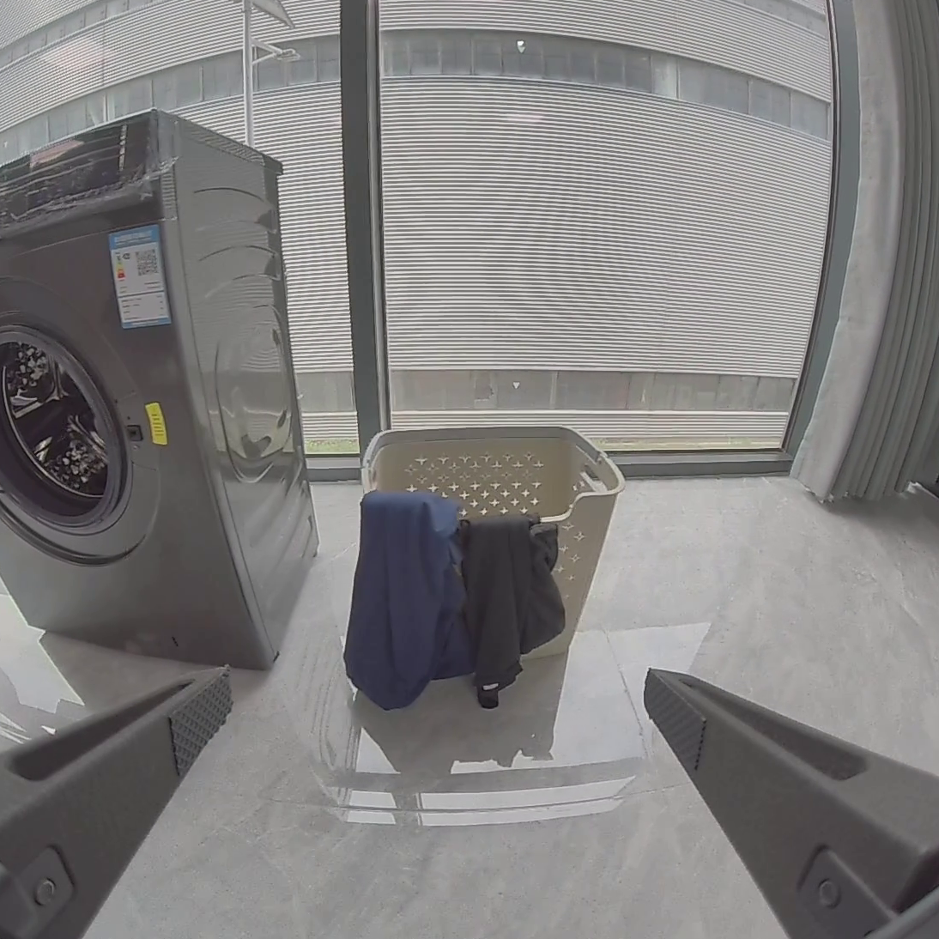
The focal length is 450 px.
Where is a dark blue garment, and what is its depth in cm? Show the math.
Position in the image: (404, 640)
Edge pixels: (352, 603), (464, 593)
Apparent span = √((464 - 352)² + (603 - 593)²) = 112 px
True span ≈ 15.6 cm
Depth = focal length × true span / apparent span = 450 × 15.6 / 112 = 62.7 cm
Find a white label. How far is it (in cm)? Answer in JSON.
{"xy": [136, 251], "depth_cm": 40.8}
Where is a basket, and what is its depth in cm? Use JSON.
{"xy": [554, 475], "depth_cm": 82.4}
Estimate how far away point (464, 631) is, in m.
0.620
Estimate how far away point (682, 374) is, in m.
1.287
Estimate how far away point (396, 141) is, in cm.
100.9
